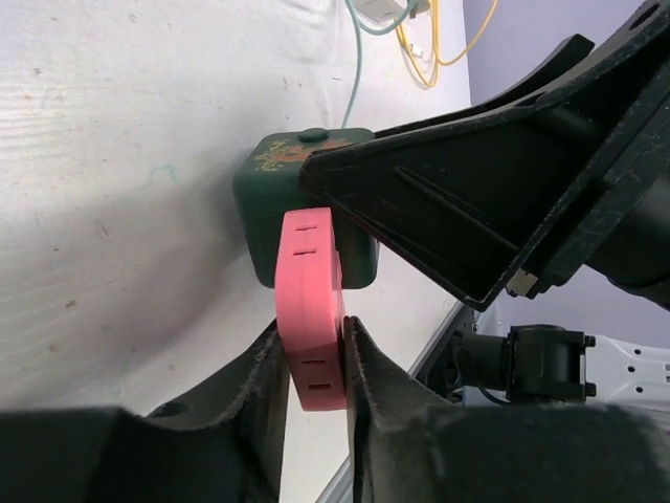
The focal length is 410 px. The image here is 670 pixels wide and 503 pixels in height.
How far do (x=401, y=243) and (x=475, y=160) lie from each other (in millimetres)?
37

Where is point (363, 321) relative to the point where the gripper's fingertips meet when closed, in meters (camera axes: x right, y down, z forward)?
(0.026, 0.029, 0.180)

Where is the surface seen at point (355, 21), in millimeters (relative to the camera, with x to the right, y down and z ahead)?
(11, -182, 317)

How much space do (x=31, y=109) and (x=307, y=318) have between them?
11.6 centimetres

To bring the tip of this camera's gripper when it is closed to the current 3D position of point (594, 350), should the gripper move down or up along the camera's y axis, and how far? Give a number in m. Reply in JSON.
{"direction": "down", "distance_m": 0.070}

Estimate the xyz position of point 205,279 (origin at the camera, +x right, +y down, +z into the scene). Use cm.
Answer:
(-6.5, 1.2, 19.6)

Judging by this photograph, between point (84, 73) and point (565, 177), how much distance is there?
0.17 meters

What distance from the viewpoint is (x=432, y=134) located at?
0.13 meters

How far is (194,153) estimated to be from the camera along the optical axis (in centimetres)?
19.0

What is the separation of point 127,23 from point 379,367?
16.7 centimetres

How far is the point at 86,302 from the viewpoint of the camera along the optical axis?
149 millimetres

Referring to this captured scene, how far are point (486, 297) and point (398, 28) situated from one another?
0.34m

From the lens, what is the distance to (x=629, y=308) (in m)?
0.66

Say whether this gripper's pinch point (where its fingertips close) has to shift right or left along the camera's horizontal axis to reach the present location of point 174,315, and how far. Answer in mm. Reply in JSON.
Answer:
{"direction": "left", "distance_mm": 66}

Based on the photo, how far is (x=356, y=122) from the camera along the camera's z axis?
321mm

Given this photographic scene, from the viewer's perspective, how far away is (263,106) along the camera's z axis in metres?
0.23

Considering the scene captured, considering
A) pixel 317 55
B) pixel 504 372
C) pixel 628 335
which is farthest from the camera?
pixel 628 335

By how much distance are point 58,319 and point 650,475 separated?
0.542 feet

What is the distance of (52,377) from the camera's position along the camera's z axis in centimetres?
13.9

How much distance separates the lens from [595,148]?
0.12 meters

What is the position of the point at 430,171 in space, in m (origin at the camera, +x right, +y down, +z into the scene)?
(0.029, -0.028, 0.135)

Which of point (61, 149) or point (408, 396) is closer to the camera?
point (408, 396)

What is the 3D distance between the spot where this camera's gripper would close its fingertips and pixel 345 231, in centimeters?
3.8

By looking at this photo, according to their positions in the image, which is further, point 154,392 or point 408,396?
point 154,392

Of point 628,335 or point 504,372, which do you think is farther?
point 628,335

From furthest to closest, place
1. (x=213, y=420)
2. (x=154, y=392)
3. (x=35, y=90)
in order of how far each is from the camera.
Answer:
1. (x=154, y=392)
2. (x=35, y=90)
3. (x=213, y=420)

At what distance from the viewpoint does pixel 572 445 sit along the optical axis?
32 mm
